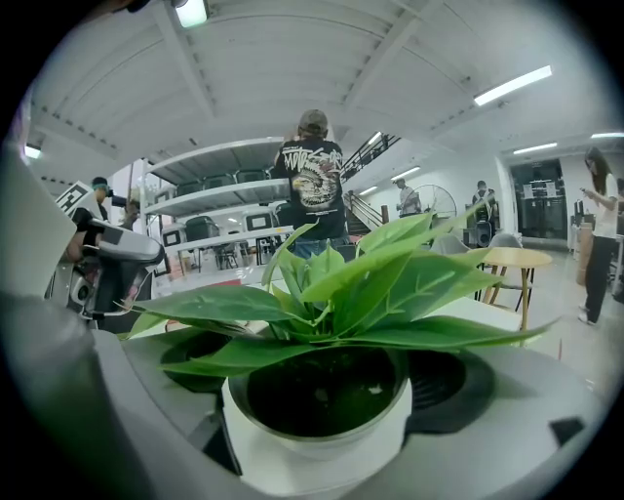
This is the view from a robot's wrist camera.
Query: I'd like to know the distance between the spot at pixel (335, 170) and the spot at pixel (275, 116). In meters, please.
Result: 1.99
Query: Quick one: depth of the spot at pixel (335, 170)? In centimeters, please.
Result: 82
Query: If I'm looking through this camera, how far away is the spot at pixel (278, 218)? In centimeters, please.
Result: 141
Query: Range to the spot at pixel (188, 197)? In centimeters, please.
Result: 107
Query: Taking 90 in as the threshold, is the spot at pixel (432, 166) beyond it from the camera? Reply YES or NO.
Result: YES
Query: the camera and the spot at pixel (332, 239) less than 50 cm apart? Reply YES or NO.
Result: NO
